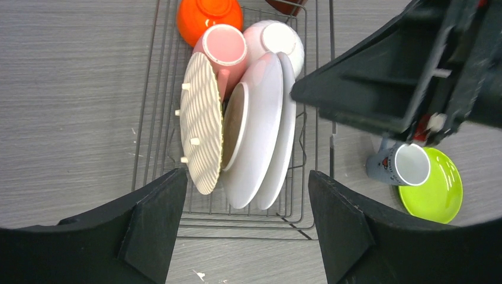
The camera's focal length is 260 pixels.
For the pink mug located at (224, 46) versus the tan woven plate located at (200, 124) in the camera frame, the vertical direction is up.
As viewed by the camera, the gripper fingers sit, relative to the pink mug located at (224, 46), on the right.
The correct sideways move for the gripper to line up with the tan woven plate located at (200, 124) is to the left.
